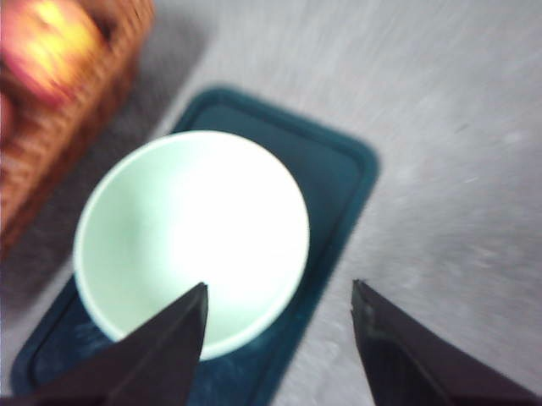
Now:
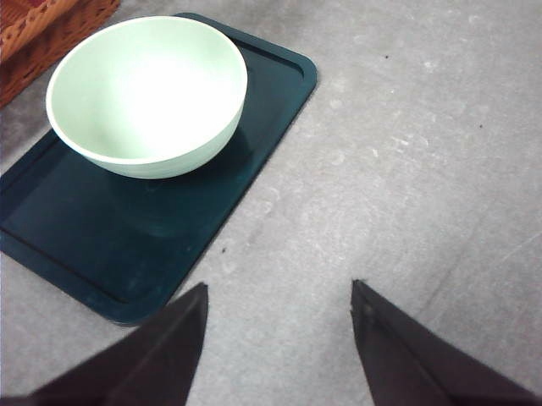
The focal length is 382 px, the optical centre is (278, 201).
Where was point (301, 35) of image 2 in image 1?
[354, 105]
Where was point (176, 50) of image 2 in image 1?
[215, 165]
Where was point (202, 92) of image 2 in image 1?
[248, 208]
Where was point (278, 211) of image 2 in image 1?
[345, 355]
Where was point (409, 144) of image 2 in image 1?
[496, 255]
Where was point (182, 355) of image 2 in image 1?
on the gripper
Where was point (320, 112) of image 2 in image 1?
[384, 214]
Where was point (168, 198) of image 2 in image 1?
hidden
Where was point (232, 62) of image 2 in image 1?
[286, 194]
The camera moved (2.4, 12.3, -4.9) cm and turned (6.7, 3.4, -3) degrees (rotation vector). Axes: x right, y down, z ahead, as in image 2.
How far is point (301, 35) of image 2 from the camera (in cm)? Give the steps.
In image 1: (354, 105)
Lens distortion: small
With the camera's turn undone = (354, 105) rotated by (-6.7, -3.4, 3) degrees = (333, 155)
Disparity in y = 155 − 35 = 120 px
Pixels from centre = 155 − 201 = -46 px
Depth = (focal length × move down − pixels from centre × move ahead) ÷ disparity = (382 × 12.3 − (-46) × (-4.9)) ÷ 120 = (4698.6 − 225.4) ÷ 120 = 4473.2 ÷ 120 = 37.3 cm
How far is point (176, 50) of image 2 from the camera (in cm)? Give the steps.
In image 1: (215, 165)
Lens distortion: small
With the camera's turn undone = (215, 165) rotated by (-6.7, -3.4, 3) degrees = (193, 206)
Disparity in y = 206 − 50 = 156 px
Pixels from centre = 206 − 201 = 5 px
Depth = (focal length × move down − pixels from centre × move ahead) ÷ disparity = (382 × 12.3 − 5 × (-4.9)) ÷ 156 = (4698.6 − (-24.5)) ÷ 156 = 4723.1 ÷ 156 = 30.3 cm
